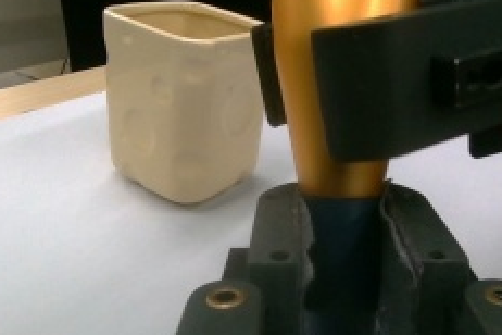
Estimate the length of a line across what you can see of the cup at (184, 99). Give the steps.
True size ≈ 13.5 cm
Opposite edges: (181, 3), (188, 203)
Apparent size = sqrt((188 - 181)^2 + (203 - 3)^2) = 200 px
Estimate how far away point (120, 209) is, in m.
0.29
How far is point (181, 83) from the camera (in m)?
0.26
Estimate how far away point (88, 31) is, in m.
1.25
